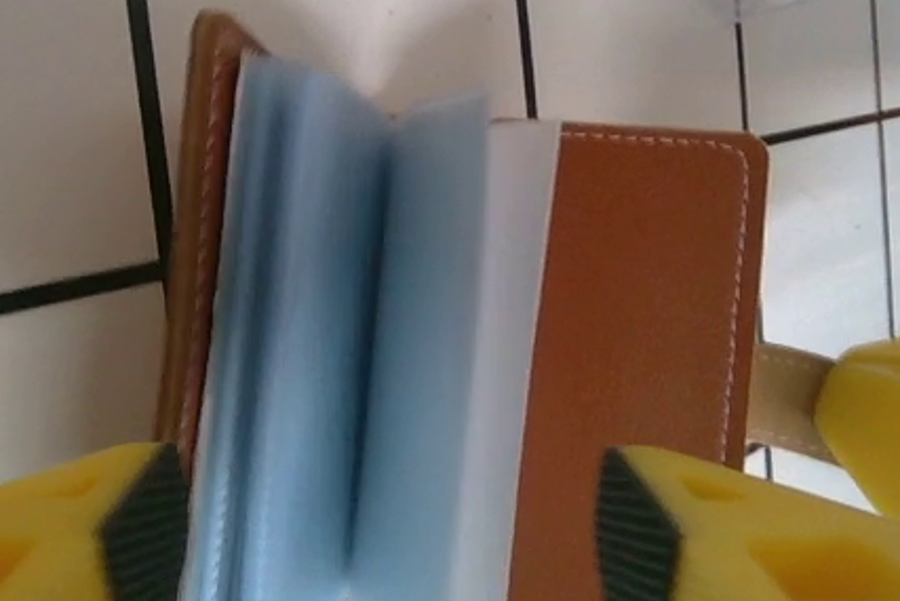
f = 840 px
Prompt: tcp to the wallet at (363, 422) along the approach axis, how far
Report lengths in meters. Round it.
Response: approx. 0.05 m

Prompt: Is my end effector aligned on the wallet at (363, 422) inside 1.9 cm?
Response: no

